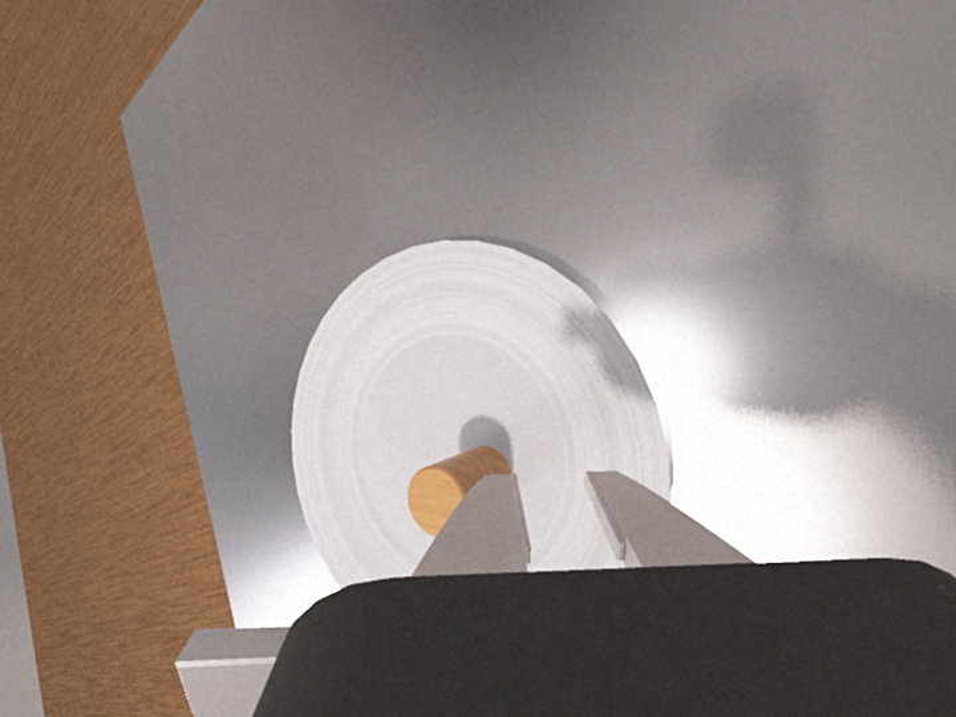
The camera is separated from the plate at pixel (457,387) by 28 centimetres.
The planar move that aligns the end effector with the cylinder is 3 centimetres to the left and 6 centimetres down.
To point right at pixel (834,104), I need to shift 14 centimetres to the right and 11 centimetres up.
Horizontally, the plate is offset from the gripper to the left.
The TCP reaches pixel (210,260) after a tool-frame translation of 26 centimetres to the left, 2 centimetres up and 33 centimetres forward.
Measured along the approach axis, the fingertips are short of pixel (340,454) by 18 centimetres.
With respect to the fingers, pixel (340,454) is located on the left.
